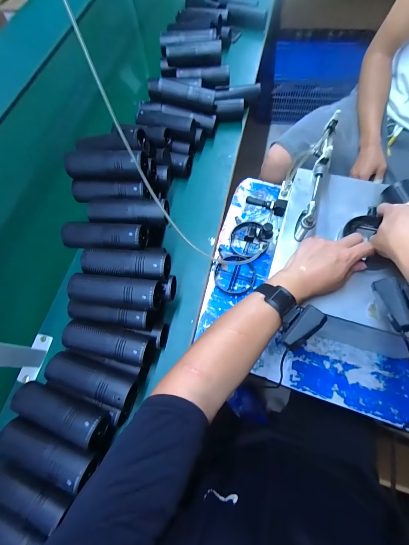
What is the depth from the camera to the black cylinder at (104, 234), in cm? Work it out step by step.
Edge pixels: (61, 235), (147, 236)
Physical span across the view ≈ 17.3 cm
Span in the image = √((147 - 61)² + (236 - 235)²) = 86 px
Focal length ≈ 250 px
Distance from the camera = focal length × physical span / span in the image = 250 × 17.3 / 86 = 50.3 cm
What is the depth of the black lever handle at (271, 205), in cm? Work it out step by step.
Edge pixels: (245, 199), (286, 209)
Physical span across the view ≈ 9.2 cm
Span in the image = √((286 - 245)² + (209 - 199)²) = 42 px
Distance from the camera = focal length × physical span / span in the image = 250 × 9.2 / 42 = 54.8 cm
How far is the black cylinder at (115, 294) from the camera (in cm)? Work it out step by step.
Edge pixels: (67, 286), (161, 297)
Physical span across the view ≈ 17.3 cm
Span in the image = √((161 - 67)² + (297 - 286)²) = 95 px
Distance from the camera = focal length × physical span / span in the image = 250 × 17.3 / 95 = 45.5 cm
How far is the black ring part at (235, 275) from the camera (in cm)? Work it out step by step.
Edge pixels: (214, 275), (255, 275)
Physical span across the view ≈ 10.2 cm
Span in the image = 255 - 214 = 41 px
Distance from the camera = focal length × physical span / span in the image = 250 × 10.2 / 41 = 62.2 cm
